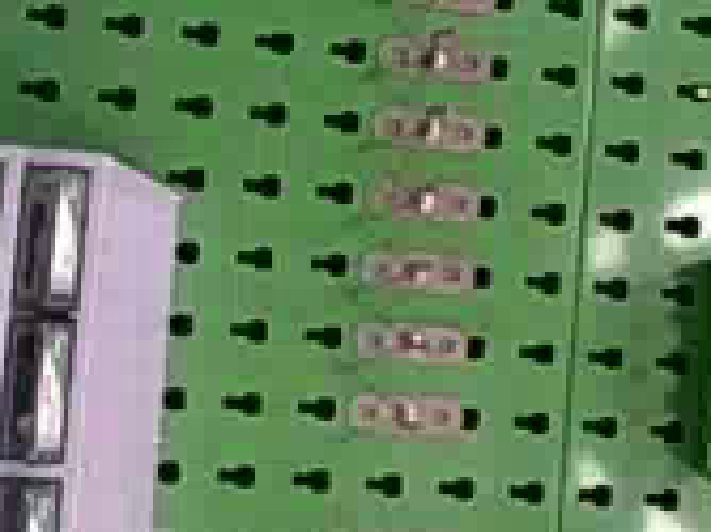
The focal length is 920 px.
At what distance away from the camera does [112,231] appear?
0.61m

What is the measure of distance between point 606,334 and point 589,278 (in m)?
0.05

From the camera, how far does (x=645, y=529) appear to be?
722 millimetres

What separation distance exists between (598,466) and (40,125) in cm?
51.3

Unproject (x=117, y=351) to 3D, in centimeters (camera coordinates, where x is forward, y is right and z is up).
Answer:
(64.7, -15.2, -5.7)

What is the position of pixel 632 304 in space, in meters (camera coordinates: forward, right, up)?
(0.734, 0.228, -0.031)

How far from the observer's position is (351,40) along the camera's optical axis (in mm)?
763

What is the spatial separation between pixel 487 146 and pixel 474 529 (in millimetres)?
314

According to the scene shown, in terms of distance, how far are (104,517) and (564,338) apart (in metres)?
0.36

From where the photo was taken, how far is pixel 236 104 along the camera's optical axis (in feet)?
2.51

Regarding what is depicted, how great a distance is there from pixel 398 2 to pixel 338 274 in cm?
22.5

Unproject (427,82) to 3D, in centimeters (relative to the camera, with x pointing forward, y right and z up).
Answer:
(75.7, 6.1, 14.8)

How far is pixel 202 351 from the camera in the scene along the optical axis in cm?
75.5

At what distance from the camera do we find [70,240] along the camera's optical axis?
1.906 ft

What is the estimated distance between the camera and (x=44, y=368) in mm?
578

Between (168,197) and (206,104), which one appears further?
(206,104)

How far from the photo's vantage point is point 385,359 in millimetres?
744

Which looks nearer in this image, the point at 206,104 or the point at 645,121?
the point at 645,121

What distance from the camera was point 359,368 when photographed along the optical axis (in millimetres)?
747

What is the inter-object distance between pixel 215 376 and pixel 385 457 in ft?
0.48
